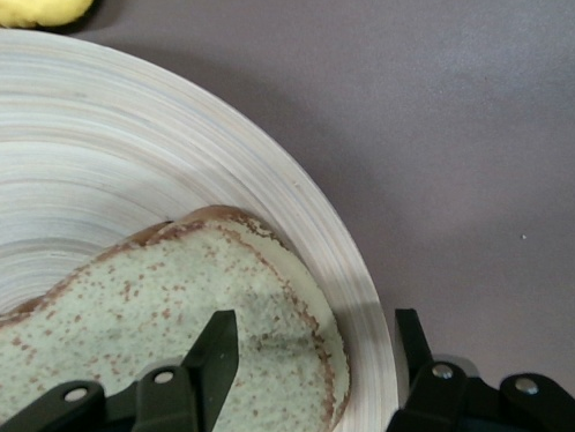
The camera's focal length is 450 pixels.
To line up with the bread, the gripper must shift left.
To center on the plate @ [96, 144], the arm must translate left.
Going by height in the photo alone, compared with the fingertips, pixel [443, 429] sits lower.
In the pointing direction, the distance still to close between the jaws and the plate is 1.5 cm.
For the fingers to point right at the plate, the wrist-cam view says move up.
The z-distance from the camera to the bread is 16.6 cm.
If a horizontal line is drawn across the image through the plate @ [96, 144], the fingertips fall below it.
